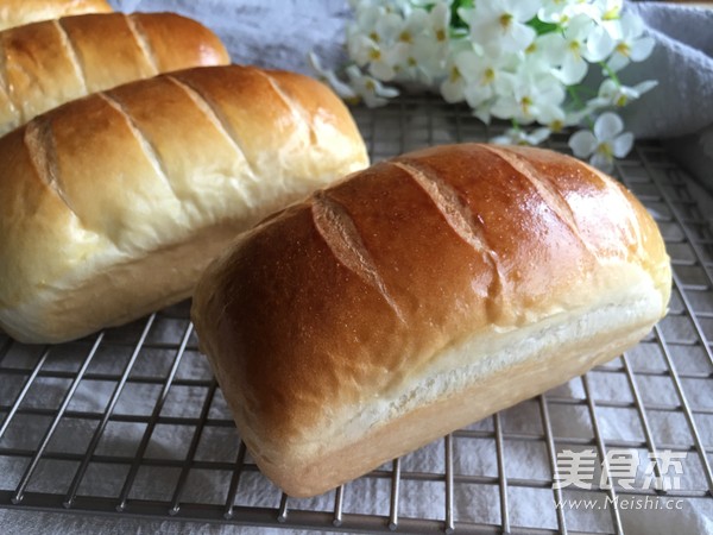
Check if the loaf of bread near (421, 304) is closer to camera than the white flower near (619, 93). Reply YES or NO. YES.
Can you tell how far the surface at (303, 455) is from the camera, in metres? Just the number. 0.349
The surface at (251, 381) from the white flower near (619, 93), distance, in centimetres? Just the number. 23.7
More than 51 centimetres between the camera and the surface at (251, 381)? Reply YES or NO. NO.
